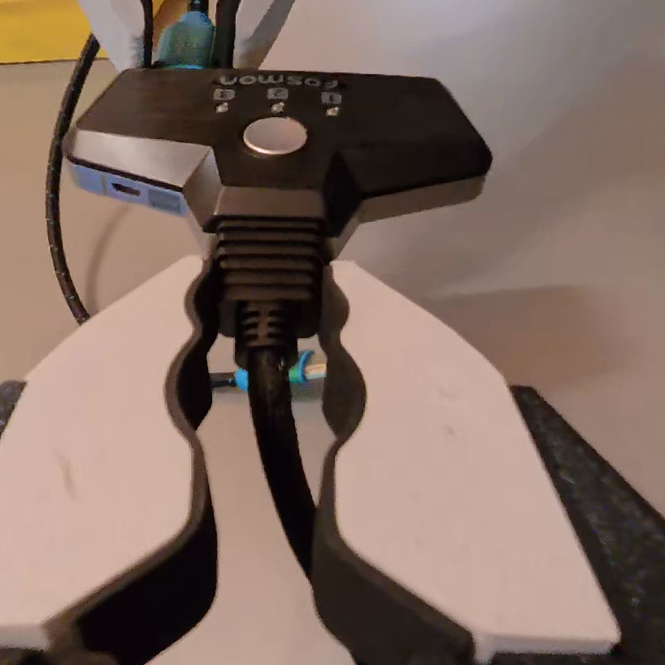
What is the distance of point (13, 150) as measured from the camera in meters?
0.418

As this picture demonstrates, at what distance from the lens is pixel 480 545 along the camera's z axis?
7.3cm

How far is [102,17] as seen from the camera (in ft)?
0.532

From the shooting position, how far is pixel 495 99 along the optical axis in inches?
13.70

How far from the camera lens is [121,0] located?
0.158 m

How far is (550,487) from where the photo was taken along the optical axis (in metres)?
0.081

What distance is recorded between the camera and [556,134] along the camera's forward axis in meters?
0.328

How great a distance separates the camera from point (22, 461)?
77mm
